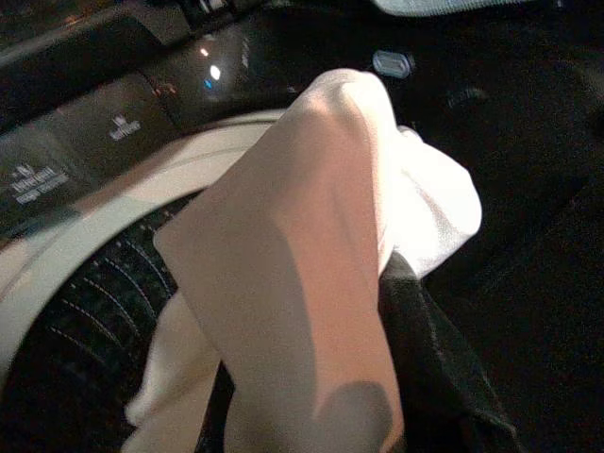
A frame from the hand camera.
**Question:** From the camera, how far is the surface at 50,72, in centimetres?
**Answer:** 27.2 centimetres

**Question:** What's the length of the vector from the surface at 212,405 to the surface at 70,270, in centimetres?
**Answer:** 38.6 centimetres

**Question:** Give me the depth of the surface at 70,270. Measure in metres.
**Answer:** 0.382 metres

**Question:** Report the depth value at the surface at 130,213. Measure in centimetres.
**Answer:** 37.4 centimetres

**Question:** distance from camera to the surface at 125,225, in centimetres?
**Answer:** 37.9 centimetres

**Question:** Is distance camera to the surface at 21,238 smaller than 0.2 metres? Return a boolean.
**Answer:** false

